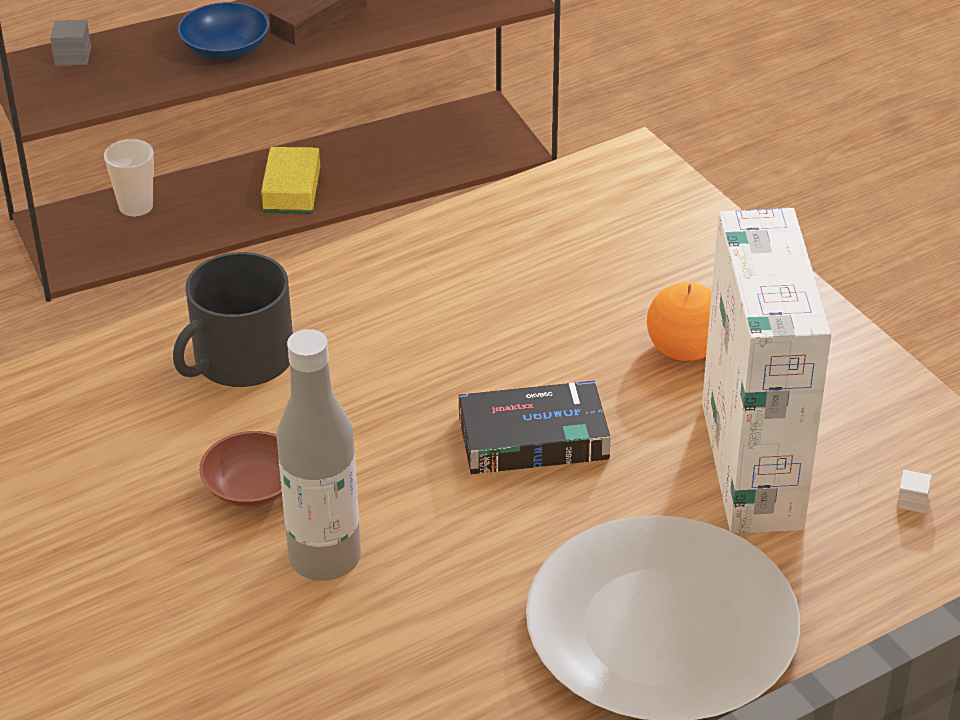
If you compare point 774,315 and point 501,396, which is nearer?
point 774,315

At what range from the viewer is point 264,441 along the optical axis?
179.3 cm

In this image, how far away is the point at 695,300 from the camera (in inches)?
73.14

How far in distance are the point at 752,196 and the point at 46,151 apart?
1.075m

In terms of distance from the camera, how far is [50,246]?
2989mm

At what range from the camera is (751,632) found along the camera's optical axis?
5.384 feet

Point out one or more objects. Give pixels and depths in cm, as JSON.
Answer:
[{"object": "block", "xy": [914, 491], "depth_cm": 173.5}, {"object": "plate", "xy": [663, 618], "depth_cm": 165.7}]

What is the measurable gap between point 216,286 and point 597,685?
21.68 inches

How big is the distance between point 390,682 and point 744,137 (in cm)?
175.6

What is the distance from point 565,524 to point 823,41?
185.0cm

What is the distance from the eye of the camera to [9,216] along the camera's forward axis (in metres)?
3.050

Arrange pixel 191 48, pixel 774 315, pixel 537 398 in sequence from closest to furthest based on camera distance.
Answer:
pixel 774 315, pixel 537 398, pixel 191 48

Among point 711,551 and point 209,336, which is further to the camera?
point 209,336

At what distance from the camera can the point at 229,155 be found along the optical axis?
317.2cm

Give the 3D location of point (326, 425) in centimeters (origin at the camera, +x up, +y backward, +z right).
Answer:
(-5.0, -159.8, -11.8)

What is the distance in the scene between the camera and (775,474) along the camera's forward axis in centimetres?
168.9

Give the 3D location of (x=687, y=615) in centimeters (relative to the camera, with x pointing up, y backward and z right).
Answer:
(-20.4, -165.9, 16.6)

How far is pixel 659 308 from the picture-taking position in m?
1.865
